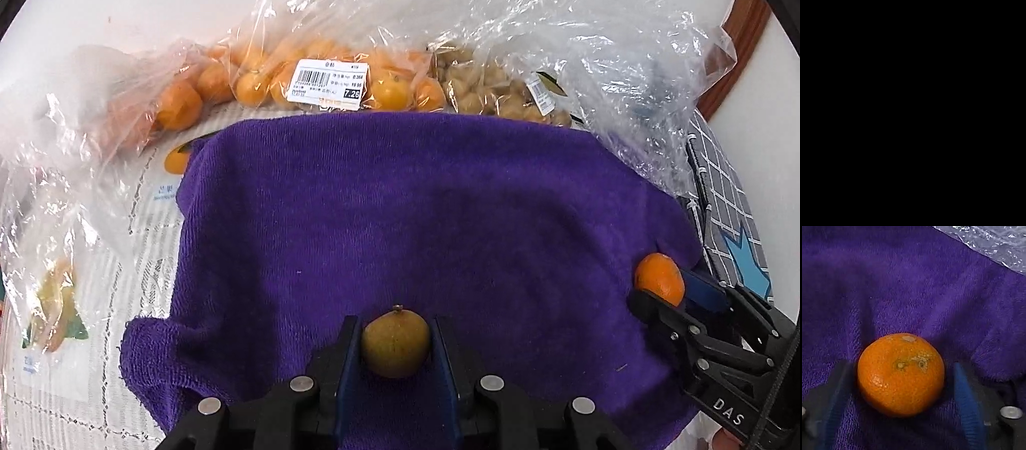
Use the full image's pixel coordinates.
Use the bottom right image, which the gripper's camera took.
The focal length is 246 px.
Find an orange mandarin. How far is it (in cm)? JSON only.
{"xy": [901, 374], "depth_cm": 10.3}
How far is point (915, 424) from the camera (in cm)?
11.1
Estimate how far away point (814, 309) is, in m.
0.16
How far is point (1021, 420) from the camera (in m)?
0.07
